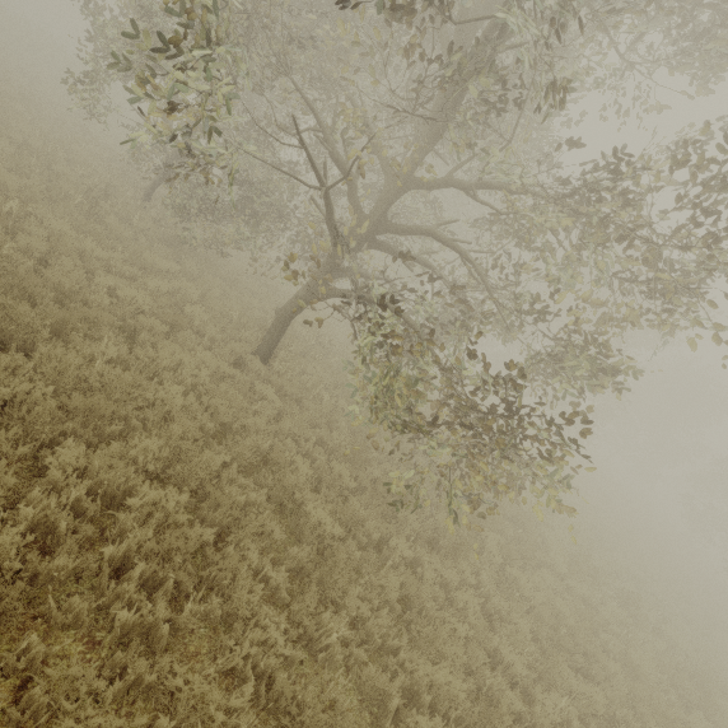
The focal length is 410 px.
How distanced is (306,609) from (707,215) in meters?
7.08

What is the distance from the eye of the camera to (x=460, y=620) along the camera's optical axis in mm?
6697

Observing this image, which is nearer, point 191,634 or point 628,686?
point 191,634

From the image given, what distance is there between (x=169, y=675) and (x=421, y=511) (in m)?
5.98

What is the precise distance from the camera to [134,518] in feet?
14.4

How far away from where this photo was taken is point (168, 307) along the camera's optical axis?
8.76 metres

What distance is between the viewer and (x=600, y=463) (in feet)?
114

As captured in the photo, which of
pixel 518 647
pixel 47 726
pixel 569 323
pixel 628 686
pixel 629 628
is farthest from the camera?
pixel 629 628

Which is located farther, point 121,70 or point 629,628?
point 629,628

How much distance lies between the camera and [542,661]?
6912 millimetres

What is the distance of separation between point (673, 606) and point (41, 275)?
66.5 ft

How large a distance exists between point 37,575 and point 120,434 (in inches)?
91.1

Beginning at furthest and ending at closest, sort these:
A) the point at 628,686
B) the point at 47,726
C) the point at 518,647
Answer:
the point at 628,686 > the point at 518,647 > the point at 47,726

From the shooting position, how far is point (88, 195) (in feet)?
36.6

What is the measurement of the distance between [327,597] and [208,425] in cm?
308

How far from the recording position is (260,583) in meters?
5.16

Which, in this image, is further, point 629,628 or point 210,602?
point 629,628

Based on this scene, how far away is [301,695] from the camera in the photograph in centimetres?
406

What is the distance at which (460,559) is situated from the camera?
773 centimetres

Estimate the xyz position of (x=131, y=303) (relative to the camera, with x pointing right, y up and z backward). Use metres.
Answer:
(-4.49, 1.18, -7.76)

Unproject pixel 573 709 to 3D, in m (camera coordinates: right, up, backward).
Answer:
(3.17, -5.23, -6.42)

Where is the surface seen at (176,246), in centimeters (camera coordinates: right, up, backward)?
(-584, 368, -1245)
